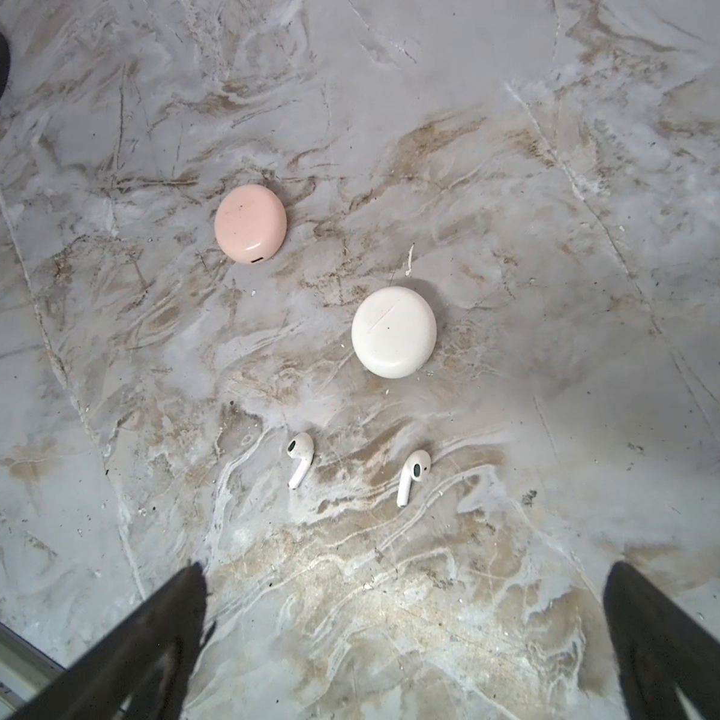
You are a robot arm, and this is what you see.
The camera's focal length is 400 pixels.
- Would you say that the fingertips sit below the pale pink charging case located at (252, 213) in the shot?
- Yes.
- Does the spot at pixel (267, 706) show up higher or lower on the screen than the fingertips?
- Lower.
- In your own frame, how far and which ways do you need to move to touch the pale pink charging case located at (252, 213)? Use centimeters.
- Left 9.6 centimeters, up 4.7 centimeters and forward 21.2 centimeters.
